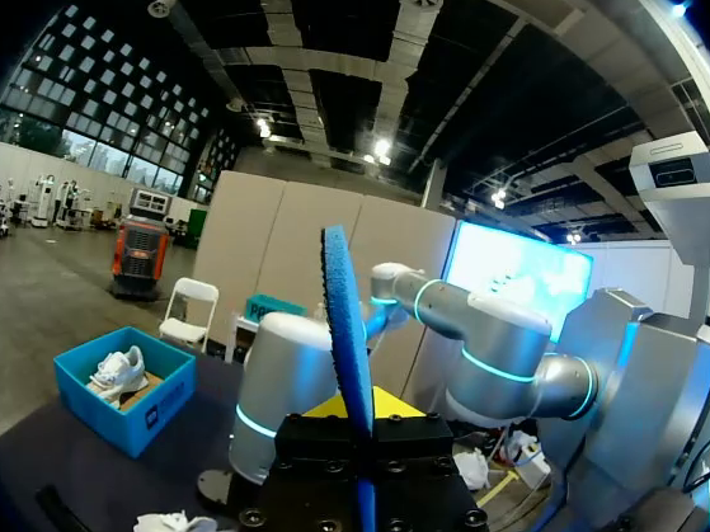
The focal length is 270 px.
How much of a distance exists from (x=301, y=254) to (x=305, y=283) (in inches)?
10.24

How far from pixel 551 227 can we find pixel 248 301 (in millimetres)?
8387

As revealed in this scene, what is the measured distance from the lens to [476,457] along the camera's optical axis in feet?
4.647

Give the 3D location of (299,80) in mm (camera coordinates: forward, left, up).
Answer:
(4823, 1265, 4121)

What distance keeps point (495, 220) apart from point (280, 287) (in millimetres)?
6991

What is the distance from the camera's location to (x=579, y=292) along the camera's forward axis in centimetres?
133.9

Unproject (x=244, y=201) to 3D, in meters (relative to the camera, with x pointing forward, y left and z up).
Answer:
(2.426, 1.081, 0.645)

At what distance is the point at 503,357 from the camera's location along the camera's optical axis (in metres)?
0.294

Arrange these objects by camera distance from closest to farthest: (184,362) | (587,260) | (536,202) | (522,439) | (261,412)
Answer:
(261,412)
(184,362)
(587,260)
(522,439)
(536,202)

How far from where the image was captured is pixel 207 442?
50.9cm

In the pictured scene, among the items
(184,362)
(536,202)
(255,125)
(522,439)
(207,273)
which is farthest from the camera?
(255,125)

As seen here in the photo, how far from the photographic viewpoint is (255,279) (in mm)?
2387

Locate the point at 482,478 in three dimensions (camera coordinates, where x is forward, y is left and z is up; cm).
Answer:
(128.8, -88.7, -148.0)

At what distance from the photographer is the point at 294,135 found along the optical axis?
23.956 feet

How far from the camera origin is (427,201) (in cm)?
641.9

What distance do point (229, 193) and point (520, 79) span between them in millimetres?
4596

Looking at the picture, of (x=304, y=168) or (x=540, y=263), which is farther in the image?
(x=304, y=168)

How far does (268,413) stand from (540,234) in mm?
8745

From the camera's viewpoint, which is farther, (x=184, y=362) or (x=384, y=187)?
(x=384, y=187)

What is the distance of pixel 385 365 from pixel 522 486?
1679mm

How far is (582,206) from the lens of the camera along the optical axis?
504.6 centimetres

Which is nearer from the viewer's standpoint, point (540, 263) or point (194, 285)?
point (540, 263)

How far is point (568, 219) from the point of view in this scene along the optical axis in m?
5.697
